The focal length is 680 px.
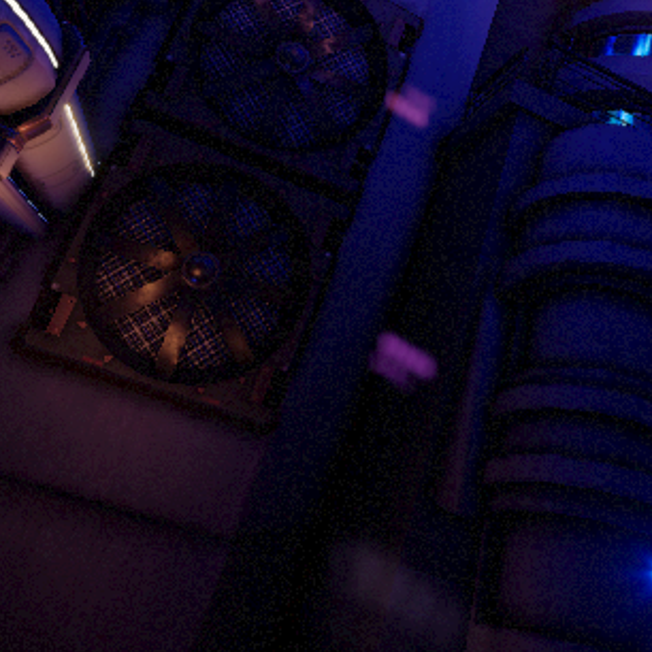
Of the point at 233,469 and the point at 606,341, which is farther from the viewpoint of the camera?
the point at 233,469

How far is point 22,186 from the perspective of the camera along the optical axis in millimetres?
9693

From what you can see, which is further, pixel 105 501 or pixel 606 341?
pixel 105 501

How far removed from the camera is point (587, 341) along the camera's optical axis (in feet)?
31.7

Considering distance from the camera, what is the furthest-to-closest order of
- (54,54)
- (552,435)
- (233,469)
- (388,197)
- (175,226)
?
(388,197), (233,469), (175,226), (552,435), (54,54)

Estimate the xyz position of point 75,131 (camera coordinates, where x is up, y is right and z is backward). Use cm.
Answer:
(267, -331, -928)

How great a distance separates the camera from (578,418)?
913 cm

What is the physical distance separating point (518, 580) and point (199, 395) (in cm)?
553

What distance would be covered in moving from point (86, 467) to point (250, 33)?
8.04 metres

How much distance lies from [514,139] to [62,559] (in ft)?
33.6

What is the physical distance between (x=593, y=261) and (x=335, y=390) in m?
6.40

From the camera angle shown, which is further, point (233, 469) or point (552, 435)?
point (233, 469)

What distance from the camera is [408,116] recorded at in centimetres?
1412

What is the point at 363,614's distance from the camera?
1123cm

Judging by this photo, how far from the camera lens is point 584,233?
10.0 m

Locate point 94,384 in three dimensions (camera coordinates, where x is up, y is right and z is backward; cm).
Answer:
(-84, -372, -1209)

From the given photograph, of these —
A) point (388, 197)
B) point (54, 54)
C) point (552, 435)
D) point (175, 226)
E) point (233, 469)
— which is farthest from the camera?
point (388, 197)

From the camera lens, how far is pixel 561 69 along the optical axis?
2128 cm

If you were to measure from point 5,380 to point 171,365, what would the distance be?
2582 mm

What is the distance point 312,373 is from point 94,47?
23.0 ft

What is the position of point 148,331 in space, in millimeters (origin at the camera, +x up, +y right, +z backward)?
(16, -2855, -11829)

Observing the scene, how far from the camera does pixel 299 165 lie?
1201 cm

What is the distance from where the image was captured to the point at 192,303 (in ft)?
38.8
